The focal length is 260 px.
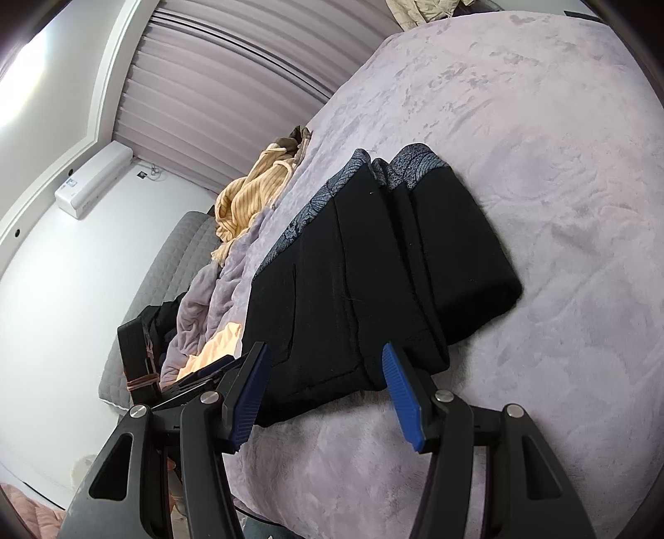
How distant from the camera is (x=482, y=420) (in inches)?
2.54

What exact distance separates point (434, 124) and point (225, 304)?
2.736 feet

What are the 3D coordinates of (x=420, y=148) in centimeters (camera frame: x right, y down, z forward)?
(8.5, -12.0, 19.6)

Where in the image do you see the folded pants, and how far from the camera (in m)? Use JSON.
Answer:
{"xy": [364, 282], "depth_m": 0.158}

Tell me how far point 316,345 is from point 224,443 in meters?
0.115

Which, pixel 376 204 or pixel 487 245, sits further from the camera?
pixel 376 204

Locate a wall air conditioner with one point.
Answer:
(93, 183)

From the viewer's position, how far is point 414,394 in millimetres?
78

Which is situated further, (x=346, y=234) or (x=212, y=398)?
(x=346, y=234)

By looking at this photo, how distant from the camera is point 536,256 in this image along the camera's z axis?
99 millimetres

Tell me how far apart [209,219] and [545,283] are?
2309 millimetres

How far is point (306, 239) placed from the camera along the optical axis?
9.55 inches

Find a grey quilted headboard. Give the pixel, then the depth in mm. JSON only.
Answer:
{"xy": [166, 282], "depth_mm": 1533}

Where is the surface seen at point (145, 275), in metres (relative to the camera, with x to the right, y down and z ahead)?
(-1.368, -0.051, 1.590)

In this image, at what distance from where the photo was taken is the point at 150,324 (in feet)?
3.395

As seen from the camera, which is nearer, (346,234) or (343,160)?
(346,234)

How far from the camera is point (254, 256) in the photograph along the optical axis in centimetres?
75.9

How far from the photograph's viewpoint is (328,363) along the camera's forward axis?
158 millimetres

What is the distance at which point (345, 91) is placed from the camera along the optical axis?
0.930 metres

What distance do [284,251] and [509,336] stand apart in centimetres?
24.2
